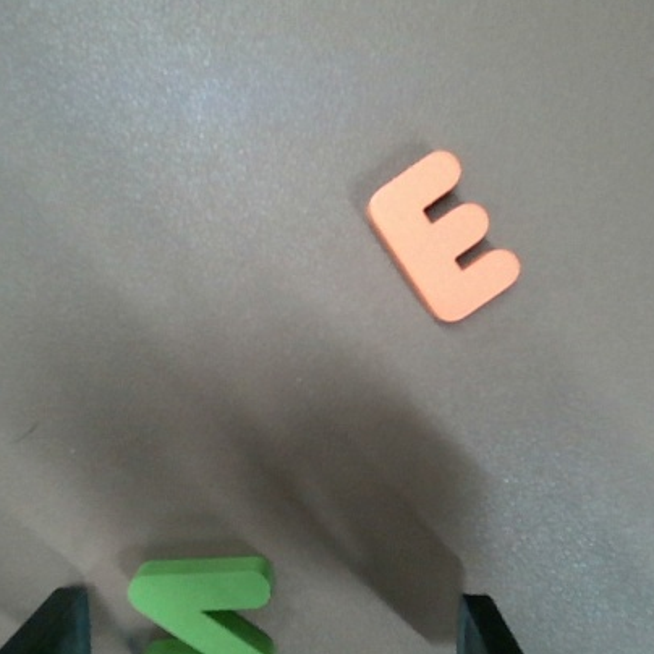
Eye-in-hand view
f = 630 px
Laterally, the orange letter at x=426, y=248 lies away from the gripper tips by 3.4 centimeters right.
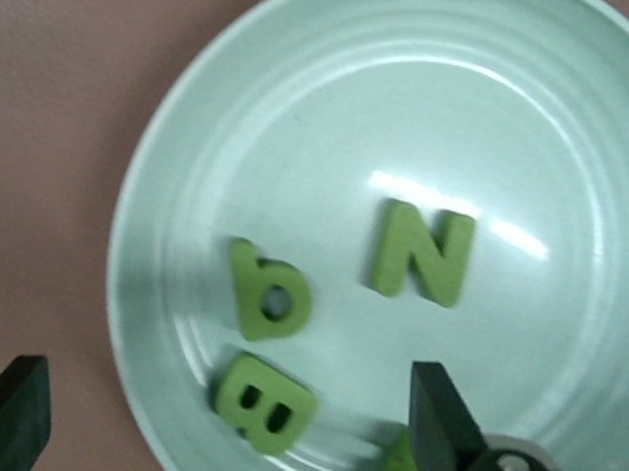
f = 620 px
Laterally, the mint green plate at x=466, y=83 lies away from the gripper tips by 7.6 centimeters right.
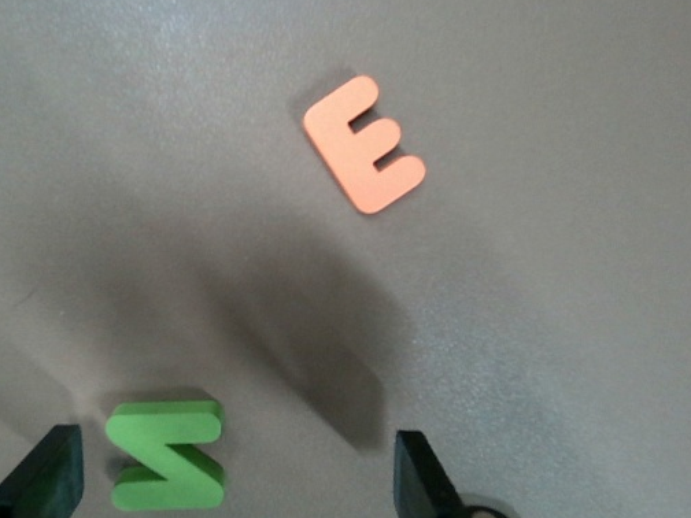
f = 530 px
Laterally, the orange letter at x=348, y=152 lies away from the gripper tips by 3.0 centimeters right.
